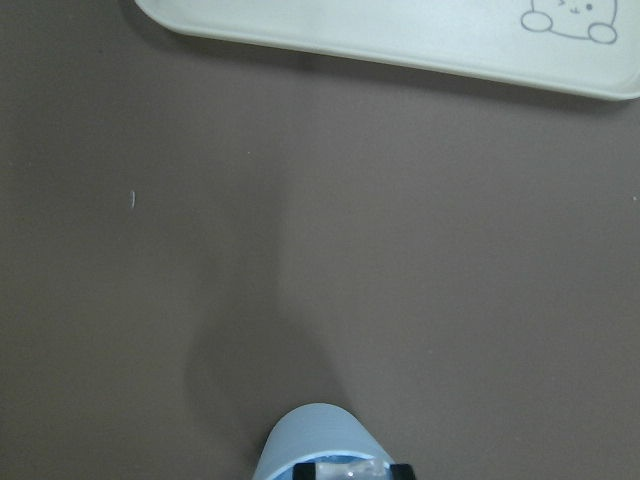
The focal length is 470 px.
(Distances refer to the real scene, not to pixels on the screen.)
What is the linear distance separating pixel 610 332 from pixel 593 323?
1.2cm

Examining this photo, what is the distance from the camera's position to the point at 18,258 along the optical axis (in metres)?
0.242

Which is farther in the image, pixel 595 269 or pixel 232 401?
pixel 595 269

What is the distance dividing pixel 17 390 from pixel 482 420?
0.832 feet

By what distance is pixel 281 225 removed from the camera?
25.5 cm

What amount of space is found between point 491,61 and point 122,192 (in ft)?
0.711

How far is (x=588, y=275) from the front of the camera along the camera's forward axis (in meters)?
0.273

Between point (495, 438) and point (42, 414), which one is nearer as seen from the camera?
point (42, 414)

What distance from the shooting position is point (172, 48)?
9.81 inches

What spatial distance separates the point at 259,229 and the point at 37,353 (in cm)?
13.3

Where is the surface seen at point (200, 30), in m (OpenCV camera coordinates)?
(-0.063, -0.111, 0.244)

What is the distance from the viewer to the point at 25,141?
0.794 feet

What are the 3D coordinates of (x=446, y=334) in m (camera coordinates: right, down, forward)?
(0.072, 0.052, 0.265)

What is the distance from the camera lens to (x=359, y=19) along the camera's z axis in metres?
0.256

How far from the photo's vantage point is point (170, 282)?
25.0 centimetres

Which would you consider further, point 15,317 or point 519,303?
point 519,303

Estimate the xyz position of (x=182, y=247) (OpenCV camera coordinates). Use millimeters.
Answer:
(-74, 3, 250)

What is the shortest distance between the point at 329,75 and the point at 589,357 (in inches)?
8.75

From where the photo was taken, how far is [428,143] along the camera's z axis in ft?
0.863

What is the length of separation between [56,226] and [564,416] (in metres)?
0.303

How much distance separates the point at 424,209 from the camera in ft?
0.863
